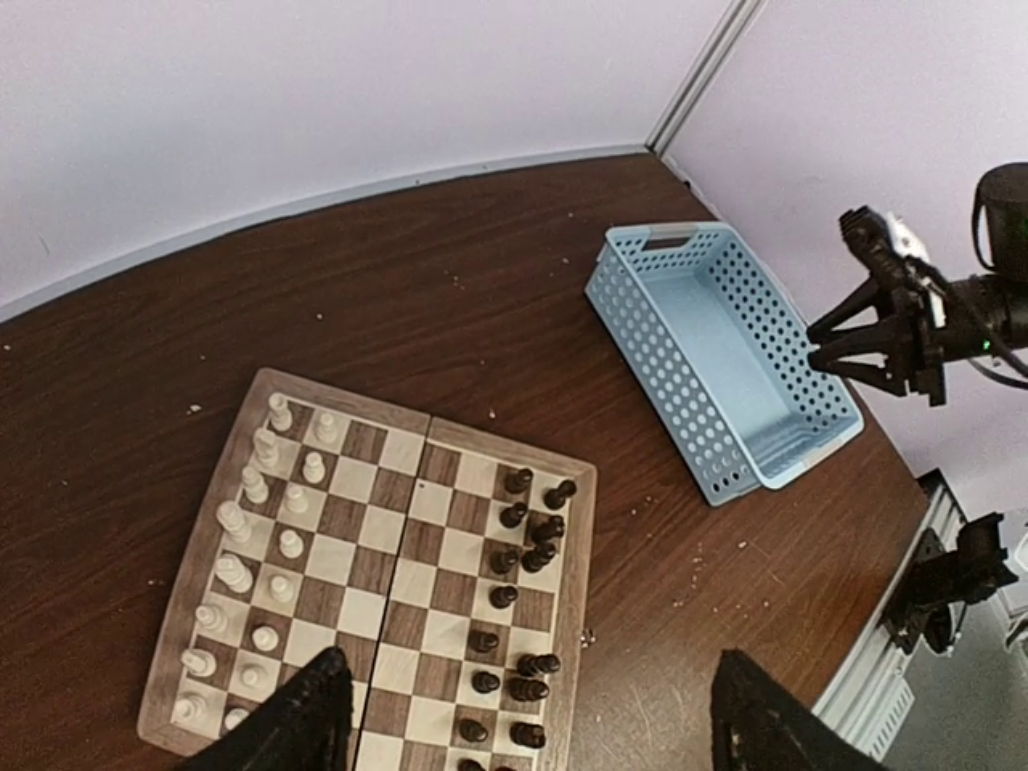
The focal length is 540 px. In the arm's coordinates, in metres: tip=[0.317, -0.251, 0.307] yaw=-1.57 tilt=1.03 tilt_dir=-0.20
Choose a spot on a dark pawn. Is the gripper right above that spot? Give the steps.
Dark pawn: at (526, 734)
Where the gripper would land: (398, 696)
Gap right in the image ≈ 0.081 m
Gap up in the image ≈ -0.021 m
Image right, in the arm's axes = (cos(yaw), sin(yaw)) = (cos(-1.57), sin(-1.57)) = (0.001, -1.000)
Image up, in the arm's axes = (-sin(yaw), cos(yaw)) = (1.000, 0.001)
Move = gap right × image right + gap up × image up = 0.081 × (0.001, -1.000) + (-0.021) × (1.000, 0.001) = (-0.021, -0.081) m
New position = tip + move = (0.317, -0.251) + (-0.021, -0.081) = (0.296, -0.332) m
Length of the move = √((-0.021)² + (-0.081)²) = 0.084 m
Lined up (within 0.02 m)? 0.084 ≥ 0.02, so no
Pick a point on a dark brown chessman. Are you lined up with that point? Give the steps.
Dark brown chessman: at (519, 481)
Where the gripper would land: (398, 696)
Gap right in the image ≈ 0.074 m
Gap up in the image ≈ 0.163 m
Image right, in the arm's axes = (cos(yaw), sin(yaw)) = (cos(-1.57), sin(-1.57)) = (0.001, -1.000)
Image up, in the arm's axes = (-sin(yaw), cos(yaw)) = (1.000, 0.001)
Move = gap right × image right + gap up × image up = 0.074 × (0.001, -1.000) + 0.163 × (1.000, 0.001) = (0.163, -0.074) m
New position = tip + move = (0.317, -0.251) + (0.163, -0.074) = (0.480, -0.325) m
Length of the move = √(0.163² + (-0.074)²) = 0.179 m
Lined up (within 0.02 m)? 0.179 ≥ 0.02, so no
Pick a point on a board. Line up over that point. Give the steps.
Board: at (402, 530)
Where the gripper would land: (398, 696)
Gap right in the image ≈ -0.007 m
Gap up in the image ≈ 0.116 m
Image right, in the arm's axes = (cos(yaw), sin(yaw)) = (cos(-1.57), sin(-1.57)) = (0.001, -1.000)
Image up, in the arm's axes = (-sin(yaw), cos(yaw)) = (1.000, 0.001)
Move = gap right × image right + gap up × image up = -0.007 × (0.001, -1.000) + 0.116 × (1.000, 0.001) = (0.116, 0.007) m
New position = tip + move = (0.317, -0.251) + (0.116, 0.007) = (0.433, -0.244) m
Length of the move = √(0.116² + 0.007²) = 0.116 m
Lined up already (within 0.02 m)? 0.116 ≥ 0.02, so no
